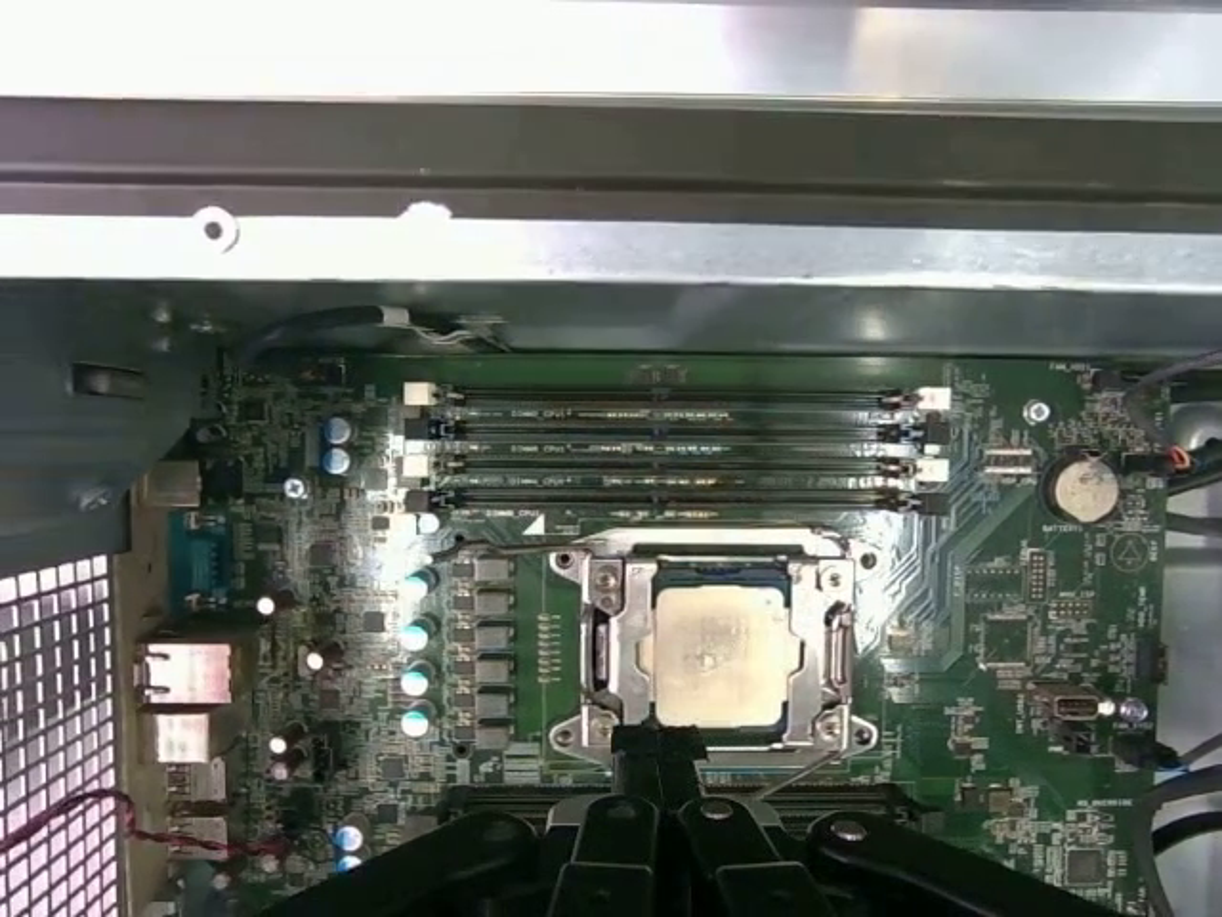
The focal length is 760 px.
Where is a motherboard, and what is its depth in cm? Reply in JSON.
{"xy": [875, 572], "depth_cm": 23.8}
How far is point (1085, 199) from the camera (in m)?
0.084
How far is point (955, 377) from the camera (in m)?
0.236
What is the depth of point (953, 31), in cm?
25.3
